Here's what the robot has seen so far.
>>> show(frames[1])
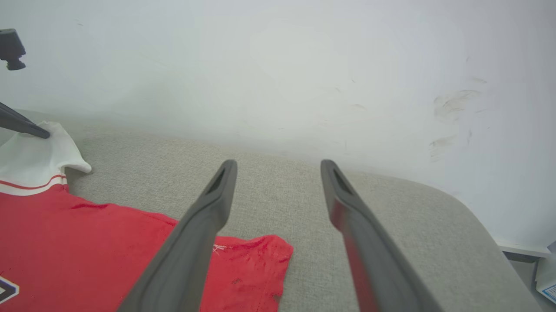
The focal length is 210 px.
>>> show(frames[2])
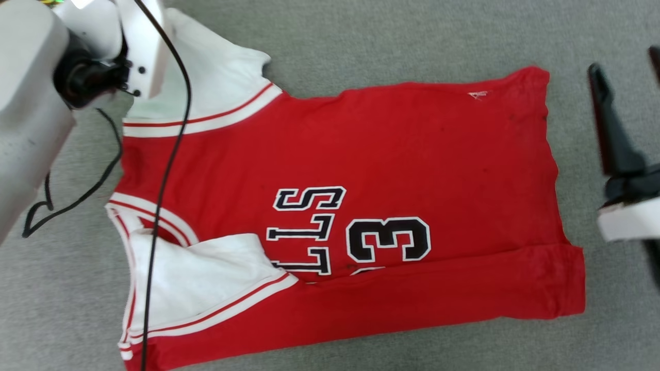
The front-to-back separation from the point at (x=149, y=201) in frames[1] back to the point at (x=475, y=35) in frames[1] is 94 mm.
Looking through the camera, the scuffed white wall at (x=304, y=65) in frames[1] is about 439 mm away.
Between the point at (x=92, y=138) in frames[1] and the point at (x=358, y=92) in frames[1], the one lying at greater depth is the point at (x=358, y=92) in frames[1].
